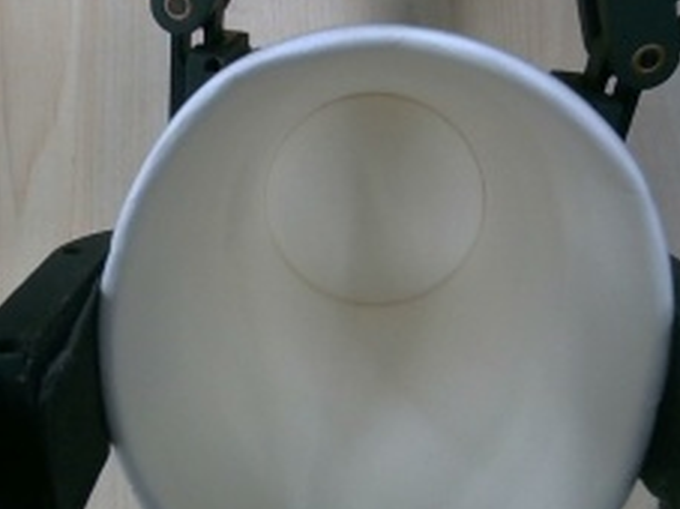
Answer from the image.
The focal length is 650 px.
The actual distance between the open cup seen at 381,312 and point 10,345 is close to 8.8 cm.
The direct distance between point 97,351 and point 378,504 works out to 4.5 cm.
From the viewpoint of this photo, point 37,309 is 7.0 cm away.
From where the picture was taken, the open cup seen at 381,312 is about 14.2 cm away.
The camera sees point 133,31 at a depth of 22.4 cm.
